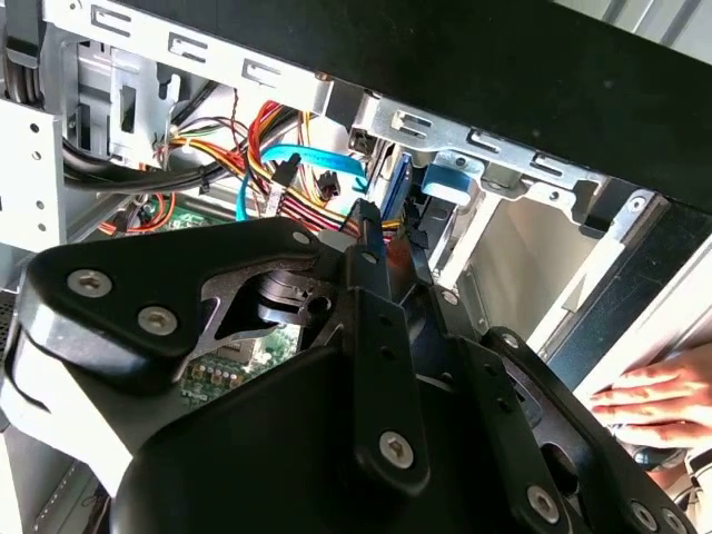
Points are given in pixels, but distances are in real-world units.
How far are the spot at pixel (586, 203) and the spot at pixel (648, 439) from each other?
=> Close to 0.325 m.
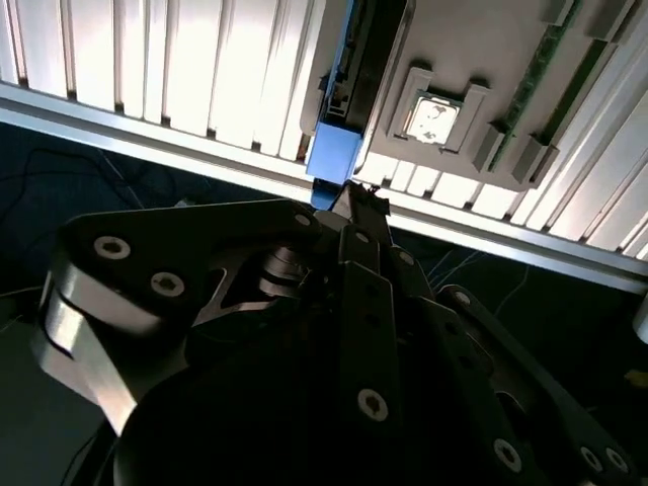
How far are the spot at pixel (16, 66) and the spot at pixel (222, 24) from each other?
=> Close to 0.176 m.
